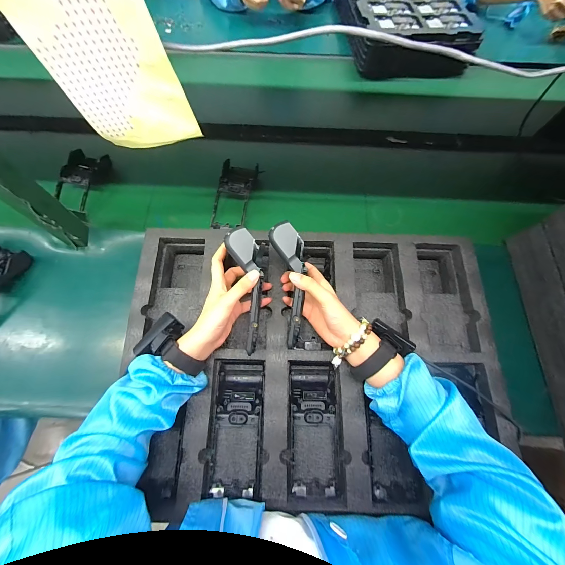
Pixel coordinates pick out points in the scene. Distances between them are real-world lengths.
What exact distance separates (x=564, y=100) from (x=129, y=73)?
875 mm

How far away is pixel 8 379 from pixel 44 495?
1.116 ft

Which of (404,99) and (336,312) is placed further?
(404,99)

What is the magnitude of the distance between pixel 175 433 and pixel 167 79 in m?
0.459

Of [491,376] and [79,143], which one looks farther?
[79,143]

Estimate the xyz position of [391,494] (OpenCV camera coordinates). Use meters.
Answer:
(0.157, 0.304, 0.373)

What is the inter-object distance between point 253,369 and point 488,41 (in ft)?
4.580

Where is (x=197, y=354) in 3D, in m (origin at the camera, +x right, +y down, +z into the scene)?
(-0.117, 0.100, 0.362)

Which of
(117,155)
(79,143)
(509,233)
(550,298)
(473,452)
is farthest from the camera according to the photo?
(79,143)

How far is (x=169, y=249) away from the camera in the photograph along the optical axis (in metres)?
0.496

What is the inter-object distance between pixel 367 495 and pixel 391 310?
27.4cm

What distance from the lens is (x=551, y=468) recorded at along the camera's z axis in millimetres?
900

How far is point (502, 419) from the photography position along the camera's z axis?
386mm

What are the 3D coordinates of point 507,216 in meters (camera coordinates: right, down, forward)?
(0.474, -0.140, 0.549)

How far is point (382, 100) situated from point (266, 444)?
96.7 centimetres

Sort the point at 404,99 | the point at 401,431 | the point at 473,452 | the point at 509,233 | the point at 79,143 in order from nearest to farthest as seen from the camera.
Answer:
the point at 473,452, the point at 401,431, the point at 509,233, the point at 79,143, the point at 404,99

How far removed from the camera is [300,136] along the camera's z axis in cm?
68.2

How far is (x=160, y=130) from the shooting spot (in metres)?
0.333

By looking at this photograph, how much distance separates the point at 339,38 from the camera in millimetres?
848

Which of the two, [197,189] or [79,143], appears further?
[79,143]

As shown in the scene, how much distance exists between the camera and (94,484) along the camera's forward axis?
27.7 centimetres

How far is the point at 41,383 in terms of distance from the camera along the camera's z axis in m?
0.463

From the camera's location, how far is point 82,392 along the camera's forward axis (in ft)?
1.571
